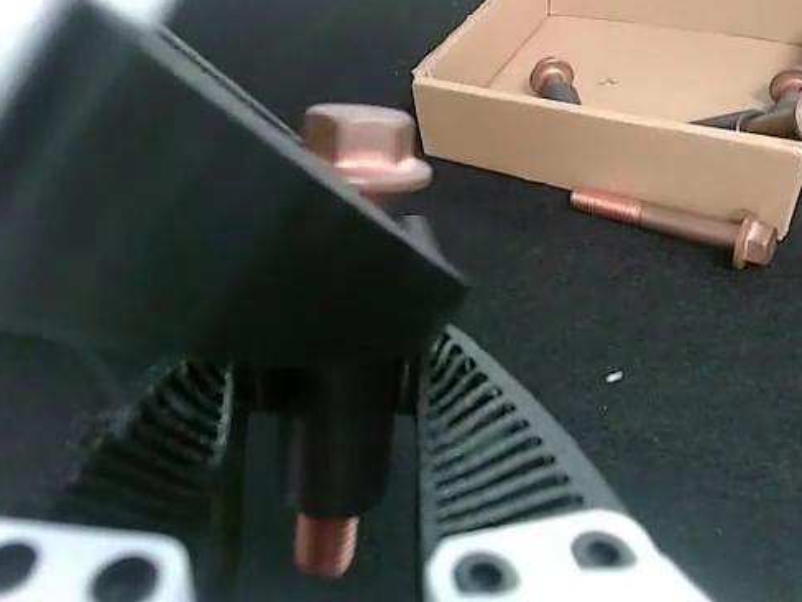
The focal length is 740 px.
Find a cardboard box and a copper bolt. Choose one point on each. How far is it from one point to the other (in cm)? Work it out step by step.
Cardboard box: pixel (674, 38), depth ≈ 38.4 cm
Copper bolt: pixel (750, 240), depth ≈ 25.2 cm
Offset across the image ≈ 10.2 cm
Depth offset = 38.4 − 25.2 = 13.2 cm
Distance = √(offset across the image² + depth offset²) = √(10.2² + 13.2²) = 16.7 cm
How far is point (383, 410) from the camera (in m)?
0.12
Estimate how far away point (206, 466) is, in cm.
9.2
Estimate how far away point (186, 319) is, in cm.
7.3
